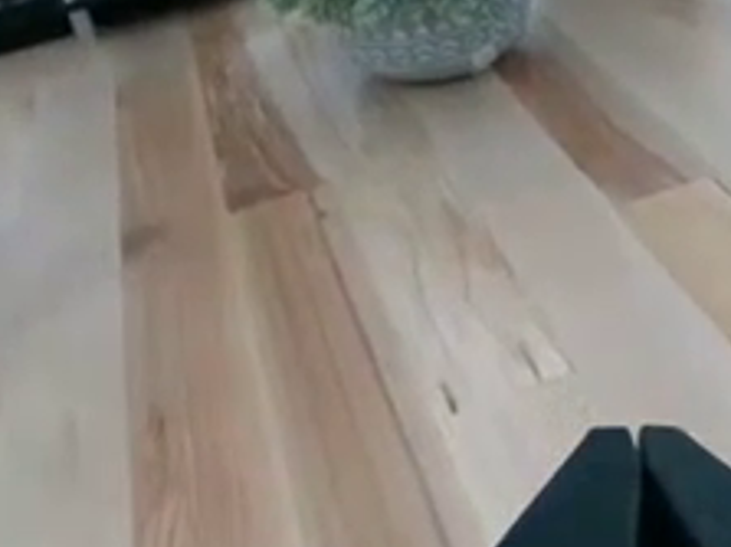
I'd like the distance from the camera to pixel 496,158. In cm, please. A rough figure will do. Just the number.
Answer: 43
How far from pixel 280,322 is pixel 165,427? In cm, please. A rough figure will do. Just the number.
Answer: 5
Could you tell me how far apart pixel 57,273 and pixel 712,93 really are? In cm, please. A rough figure will do. Just the number.
Answer: 27
Is pixel 712,93 set back farther from the camera than pixel 165,427? Reply YES or NO.
Answer: YES.
How far away from the viewer does pixel 57,273 sit? In cm, please. A rough figure will do. Just the number.
Answer: 43
